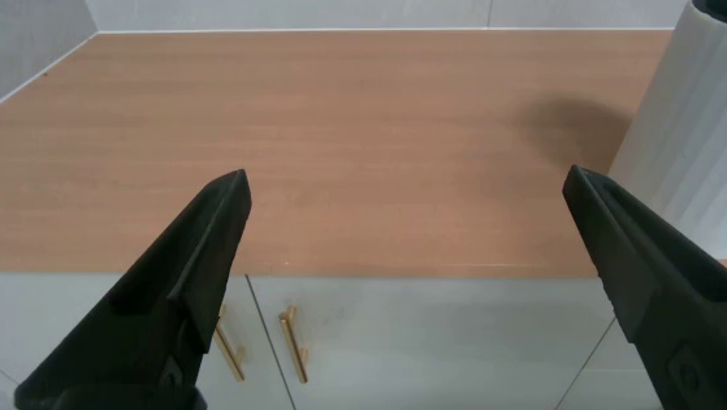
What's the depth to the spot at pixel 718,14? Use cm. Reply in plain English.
It's roughly 34.0 cm from the lens.
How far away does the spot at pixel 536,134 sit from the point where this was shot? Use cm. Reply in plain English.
The spot at pixel 536,134 sits about 55.6 cm away.
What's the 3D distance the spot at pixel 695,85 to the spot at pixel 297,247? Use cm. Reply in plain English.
roughly 37.7 cm
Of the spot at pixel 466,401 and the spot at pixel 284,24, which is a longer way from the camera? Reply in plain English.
My answer is the spot at pixel 284,24.
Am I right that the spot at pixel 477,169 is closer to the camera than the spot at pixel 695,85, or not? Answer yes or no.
No.
